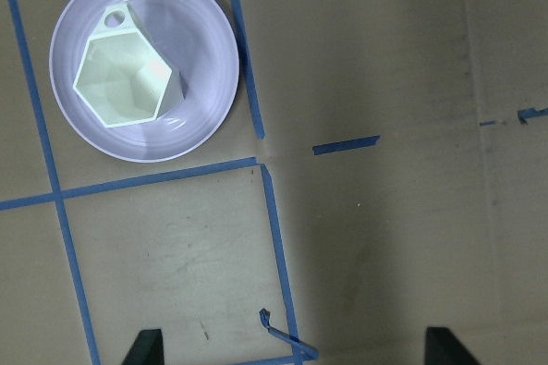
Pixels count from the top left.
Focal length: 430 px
Prompt: remaining TCP advance to the plate at (200,108)? Roughly is fine.
Response: 322 mm

Prompt: lateral/vertical alignment correction for the cup at (121,79)
Roughly is fine.
Response: 160 mm to the left, 131 mm up

Prompt: How far in front of the tool tip does the cup at (121,79) sit along the tool axis, ignoring sideways offset? Roughly is fine.
Response: 300 mm

Prompt: How far must the end effector travel sideways and vertically to aim directly at the plate at (200,108)? Roughly is fine.
Response: 82 mm to the left, 102 mm up

